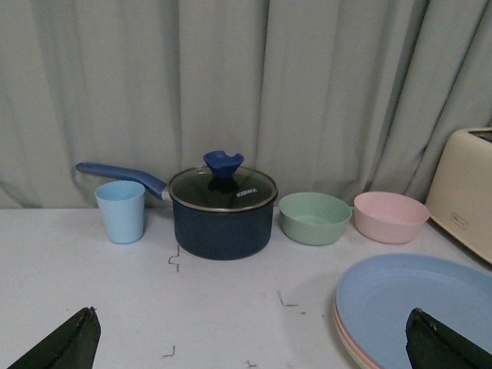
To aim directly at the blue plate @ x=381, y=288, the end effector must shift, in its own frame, down.
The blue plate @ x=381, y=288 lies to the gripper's right.
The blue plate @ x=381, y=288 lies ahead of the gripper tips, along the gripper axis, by 31 centimeters.
